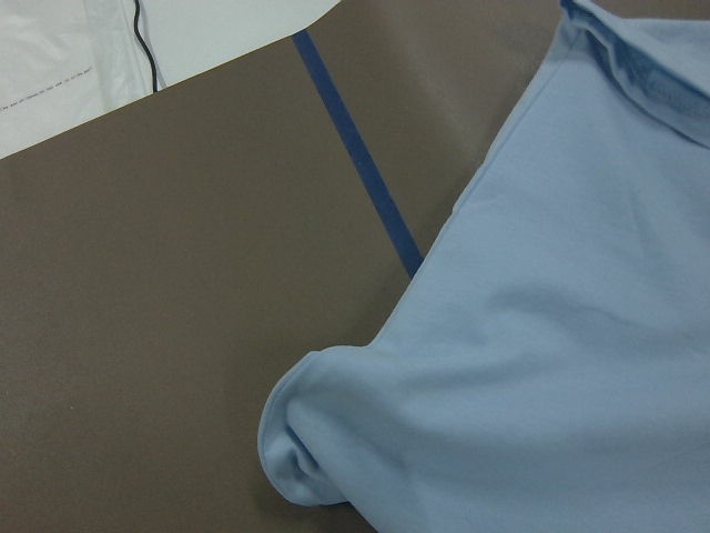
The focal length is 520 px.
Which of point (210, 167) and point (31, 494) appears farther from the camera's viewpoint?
point (210, 167)

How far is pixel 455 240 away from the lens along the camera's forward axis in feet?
0.84

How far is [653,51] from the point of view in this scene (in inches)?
10.92

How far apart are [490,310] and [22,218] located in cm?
26.9

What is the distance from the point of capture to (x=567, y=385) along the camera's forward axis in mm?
226

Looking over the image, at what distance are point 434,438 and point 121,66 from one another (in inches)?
16.77

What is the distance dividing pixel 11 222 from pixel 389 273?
224mm

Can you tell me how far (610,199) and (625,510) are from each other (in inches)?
5.54

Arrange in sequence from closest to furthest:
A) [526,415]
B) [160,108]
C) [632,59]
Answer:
[526,415], [632,59], [160,108]

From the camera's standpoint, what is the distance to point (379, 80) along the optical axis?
0.980ft

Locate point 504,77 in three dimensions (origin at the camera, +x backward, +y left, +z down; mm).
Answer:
(-288, -83, -107)

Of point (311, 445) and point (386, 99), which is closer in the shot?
point (311, 445)

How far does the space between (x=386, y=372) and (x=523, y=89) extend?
0.568ft

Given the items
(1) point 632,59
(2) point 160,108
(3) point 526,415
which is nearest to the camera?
(3) point 526,415

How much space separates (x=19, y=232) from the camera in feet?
0.97

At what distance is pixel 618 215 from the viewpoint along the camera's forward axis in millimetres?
251

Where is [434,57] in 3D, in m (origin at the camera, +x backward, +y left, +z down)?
(-0.299, -0.046, -0.123)

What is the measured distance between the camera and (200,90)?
1.033 feet

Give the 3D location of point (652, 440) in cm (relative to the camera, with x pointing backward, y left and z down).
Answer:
(-21.5, -12.4, 7.1)

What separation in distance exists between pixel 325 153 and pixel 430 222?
7.2 centimetres

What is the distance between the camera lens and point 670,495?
8.15 inches

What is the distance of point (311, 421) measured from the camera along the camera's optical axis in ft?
0.76

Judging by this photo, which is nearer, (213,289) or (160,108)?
(213,289)
